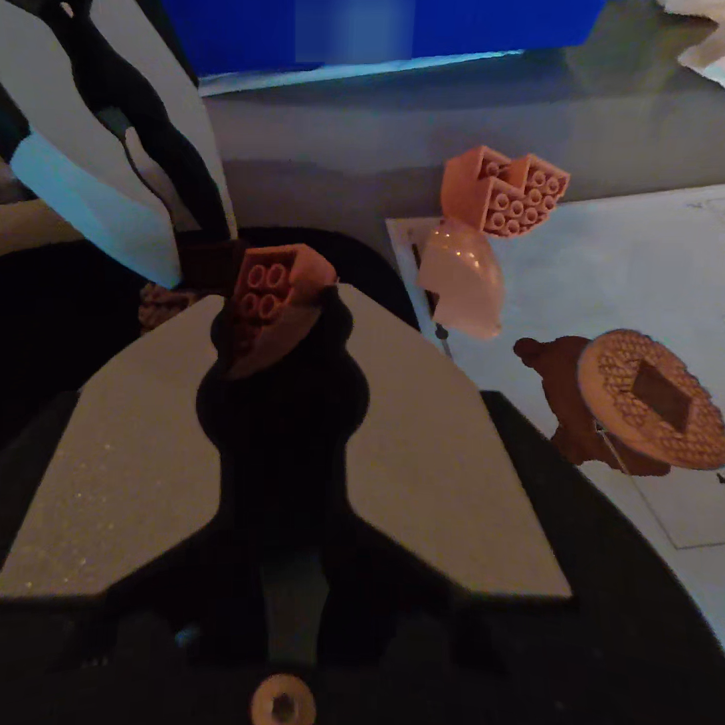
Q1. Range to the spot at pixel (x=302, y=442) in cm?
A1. 16.8 cm, roughly.

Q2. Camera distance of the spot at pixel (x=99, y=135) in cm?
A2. Somewhere near 13.8 cm.

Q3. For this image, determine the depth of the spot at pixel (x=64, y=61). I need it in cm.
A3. 13.6 cm, roughly.

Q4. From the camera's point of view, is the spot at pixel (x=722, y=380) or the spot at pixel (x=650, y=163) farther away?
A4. The spot at pixel (x=650, y=163) is the more distant one.

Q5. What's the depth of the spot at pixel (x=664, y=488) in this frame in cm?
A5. Around 18.3 cm.

